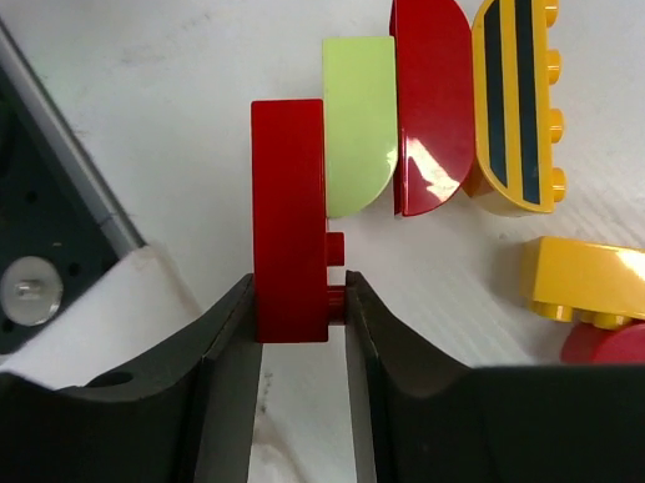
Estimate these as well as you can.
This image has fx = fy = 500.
Suppose the lime brick seen at (359, 141) gets carried past the yellow striped brick seen at (517, 91) to its far side. Would it go left or right across the image? Right
If a sheet were pulled sideways across the picture so it covered the lime brick seen at (359, 141) before the yellow striped brick seen at (517, 91), which side would it come from, right or left? Left
